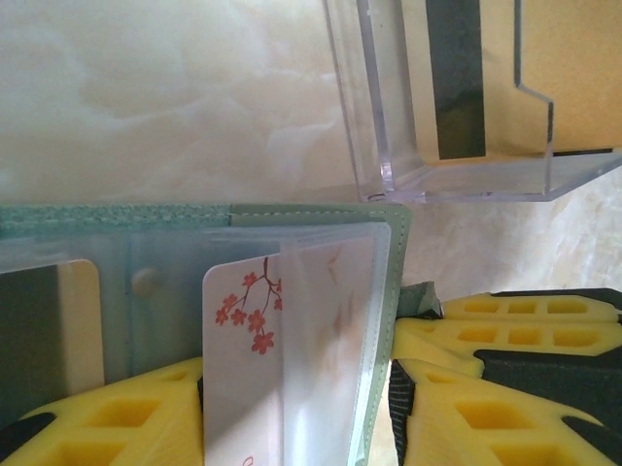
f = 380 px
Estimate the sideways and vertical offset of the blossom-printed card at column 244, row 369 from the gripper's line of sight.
0.5 inches to the left, then 0.5 inches up
